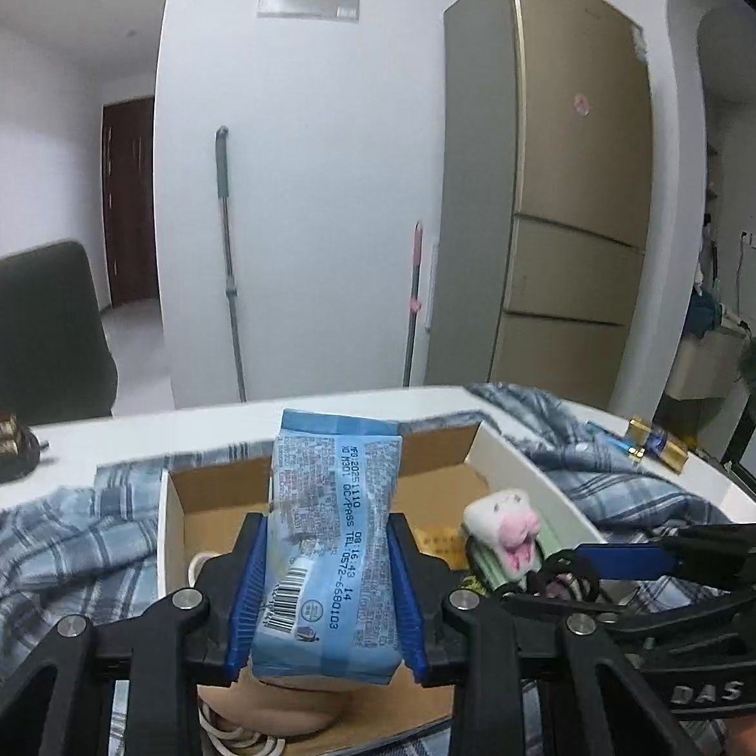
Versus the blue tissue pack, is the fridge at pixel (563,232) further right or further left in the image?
Right
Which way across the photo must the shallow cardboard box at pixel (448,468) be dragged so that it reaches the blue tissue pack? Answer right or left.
Left
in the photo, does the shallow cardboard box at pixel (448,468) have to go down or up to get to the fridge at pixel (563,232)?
Up
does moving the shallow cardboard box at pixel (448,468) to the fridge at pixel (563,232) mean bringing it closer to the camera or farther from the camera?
Farther
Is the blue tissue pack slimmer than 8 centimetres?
Yes
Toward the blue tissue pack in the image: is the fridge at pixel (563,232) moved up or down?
Down
